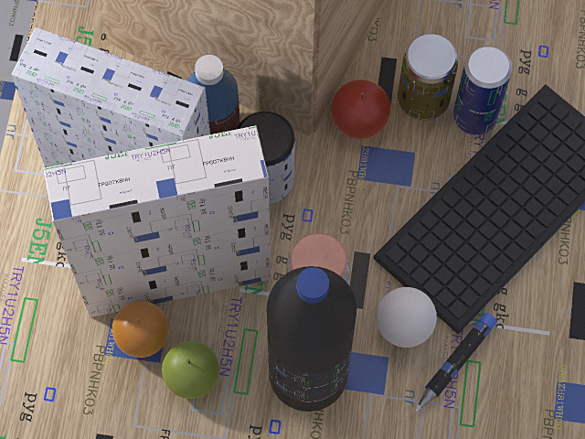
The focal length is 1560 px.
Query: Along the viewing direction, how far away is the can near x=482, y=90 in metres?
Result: 1.72 m.
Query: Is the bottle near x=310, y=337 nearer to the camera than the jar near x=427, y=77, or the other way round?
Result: The bottle.
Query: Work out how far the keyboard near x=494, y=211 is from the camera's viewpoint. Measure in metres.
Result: 1.79 m.
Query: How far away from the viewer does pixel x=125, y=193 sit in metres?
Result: 1.48 m.
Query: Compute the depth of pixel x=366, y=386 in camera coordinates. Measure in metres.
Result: 1.73 m.
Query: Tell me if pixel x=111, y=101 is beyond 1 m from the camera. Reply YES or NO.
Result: YES.
